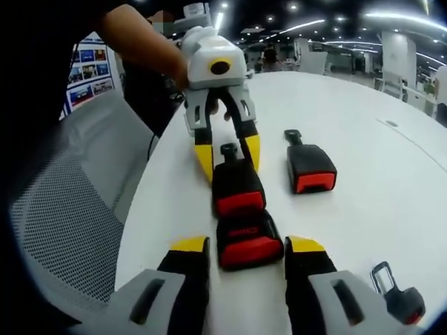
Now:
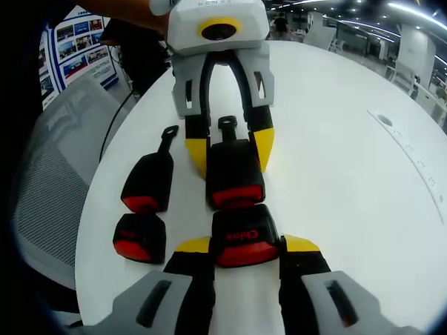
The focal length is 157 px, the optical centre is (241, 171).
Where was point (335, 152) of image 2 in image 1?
[367, 150]
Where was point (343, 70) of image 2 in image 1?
[343, 90]
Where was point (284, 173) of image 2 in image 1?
[343, 168]
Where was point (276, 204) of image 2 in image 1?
[349, 187]
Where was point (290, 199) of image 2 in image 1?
[356, 183]
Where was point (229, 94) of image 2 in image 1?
[266, 119]
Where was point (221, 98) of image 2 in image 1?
[260, 123]
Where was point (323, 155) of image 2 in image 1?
[361, 153]
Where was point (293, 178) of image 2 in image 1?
[351, 170]
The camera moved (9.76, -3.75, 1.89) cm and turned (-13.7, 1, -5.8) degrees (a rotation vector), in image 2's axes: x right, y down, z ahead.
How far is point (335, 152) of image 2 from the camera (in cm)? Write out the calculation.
In image 1: (367, 150)
Lens distortion: too large to triangulate
Depth by eye ≈ 18.2 cm
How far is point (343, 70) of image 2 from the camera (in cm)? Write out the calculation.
In image 1: (343, 90)
Lens distortion: too large to triangulate
Depth by eye ≈ 45.0 cm
